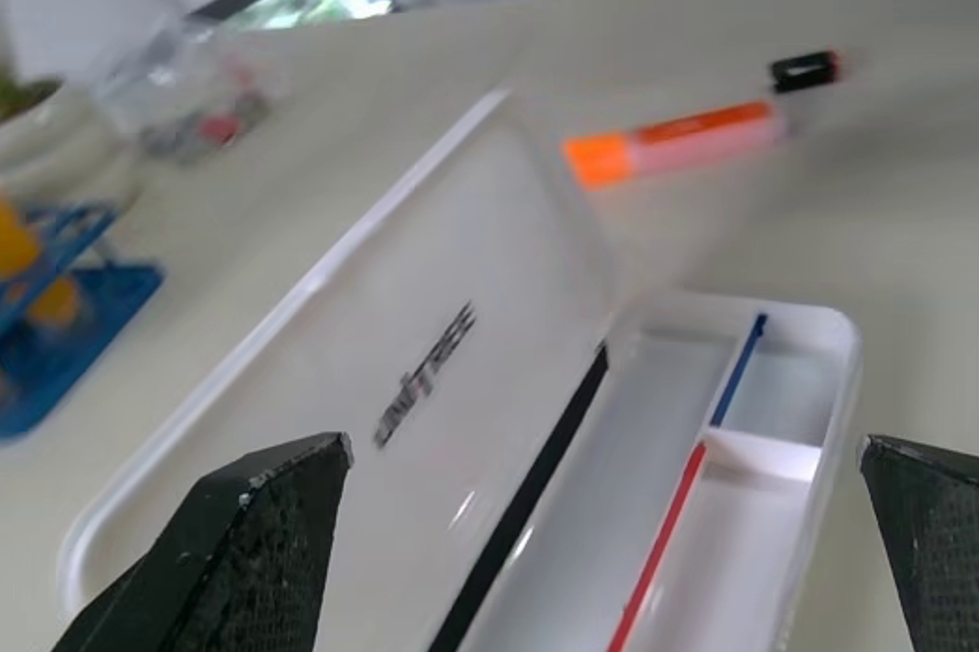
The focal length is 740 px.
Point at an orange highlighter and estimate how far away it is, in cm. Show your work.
Pixel: (602, 159)
Edges: (670, 122), (680, 167)
Apparent size = √((680 - 670)² + (167 - 122)²) = 46 px
True size ≈ 2.4 cm
Distance from the camera = focal length · true size / apparent size = 740 · 2.4 / 46 = 38.6 cm
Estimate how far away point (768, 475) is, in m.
0.235
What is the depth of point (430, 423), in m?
0.215
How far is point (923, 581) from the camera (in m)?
0.085
